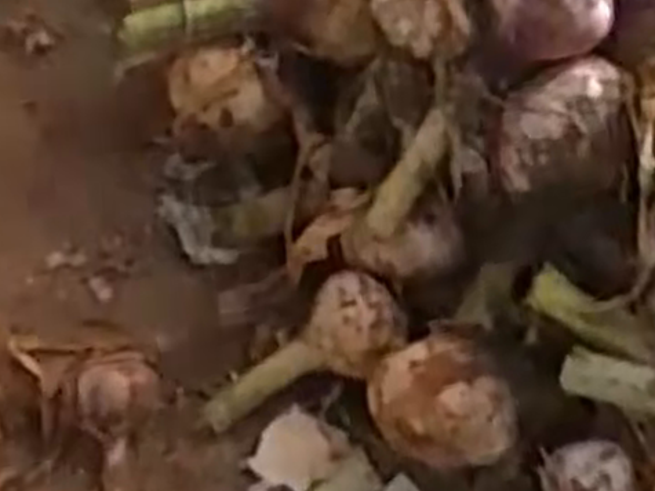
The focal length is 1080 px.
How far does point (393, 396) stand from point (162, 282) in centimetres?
14.7

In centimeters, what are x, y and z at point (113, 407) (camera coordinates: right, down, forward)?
(-8.2, 6.2, 42.5)

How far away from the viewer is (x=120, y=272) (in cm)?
48.3

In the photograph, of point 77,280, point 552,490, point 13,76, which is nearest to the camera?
point 552,490

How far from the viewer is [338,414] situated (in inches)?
16.98

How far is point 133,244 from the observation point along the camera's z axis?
0.487m

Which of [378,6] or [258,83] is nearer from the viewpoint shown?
[378,6]

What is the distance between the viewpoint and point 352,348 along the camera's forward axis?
1.361 feet

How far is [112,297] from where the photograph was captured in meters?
0.480

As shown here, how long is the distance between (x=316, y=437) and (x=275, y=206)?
103mm

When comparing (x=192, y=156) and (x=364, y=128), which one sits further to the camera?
(x=192, y=156)

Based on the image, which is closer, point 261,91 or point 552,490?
point 552,490

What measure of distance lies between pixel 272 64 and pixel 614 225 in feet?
0.509

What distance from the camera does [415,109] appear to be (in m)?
0.425

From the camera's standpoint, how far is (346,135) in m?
0.437

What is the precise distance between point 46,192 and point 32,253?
3.5cm

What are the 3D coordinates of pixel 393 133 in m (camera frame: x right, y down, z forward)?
(0.027, -0.045, 0.432)

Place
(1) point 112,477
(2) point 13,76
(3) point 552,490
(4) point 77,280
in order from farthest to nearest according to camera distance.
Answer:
(2) point 13,76 > (4) point 77,280 > (1) point 112,477 > (3) point 552,490

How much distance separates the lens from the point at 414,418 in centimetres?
37.1

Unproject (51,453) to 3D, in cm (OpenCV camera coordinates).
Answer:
(-10.9, 8.2, 44.0)

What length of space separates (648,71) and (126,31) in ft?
0.700

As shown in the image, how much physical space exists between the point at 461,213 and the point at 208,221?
0.118 metres

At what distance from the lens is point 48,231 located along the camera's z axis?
1.623 feet
